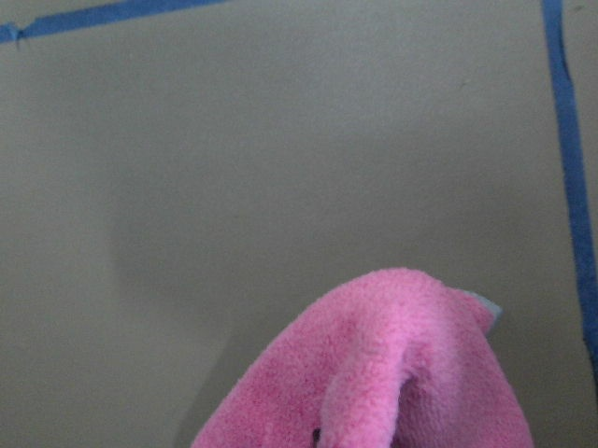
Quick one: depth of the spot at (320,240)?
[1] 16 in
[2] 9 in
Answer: 2
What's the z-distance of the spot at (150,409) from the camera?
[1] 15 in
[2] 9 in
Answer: 2
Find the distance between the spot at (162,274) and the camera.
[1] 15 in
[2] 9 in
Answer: 2
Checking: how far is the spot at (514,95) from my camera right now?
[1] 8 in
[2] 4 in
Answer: 1
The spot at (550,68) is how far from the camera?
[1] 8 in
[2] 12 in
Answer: 1
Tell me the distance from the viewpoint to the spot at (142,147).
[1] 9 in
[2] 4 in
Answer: 1
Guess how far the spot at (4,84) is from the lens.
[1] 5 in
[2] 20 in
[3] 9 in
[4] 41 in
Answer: 3
